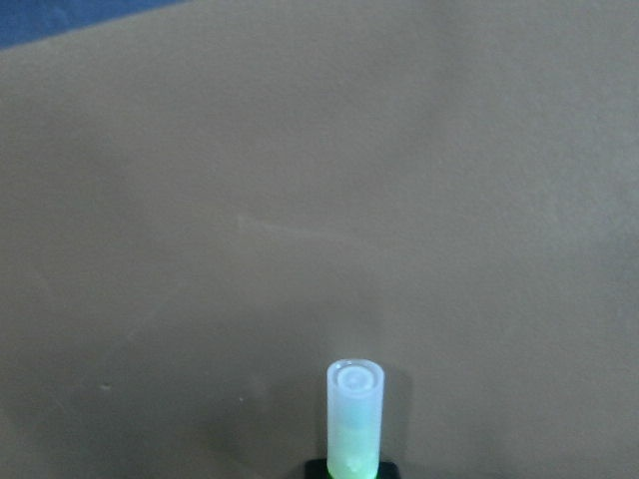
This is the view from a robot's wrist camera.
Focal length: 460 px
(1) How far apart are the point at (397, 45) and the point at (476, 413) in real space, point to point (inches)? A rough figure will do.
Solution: 4 inches
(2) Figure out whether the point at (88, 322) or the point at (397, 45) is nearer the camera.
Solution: the point at (397, 45)
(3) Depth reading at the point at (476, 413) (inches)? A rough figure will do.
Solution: 6 inches
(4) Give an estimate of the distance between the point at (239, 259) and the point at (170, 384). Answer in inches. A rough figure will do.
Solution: 2 inches
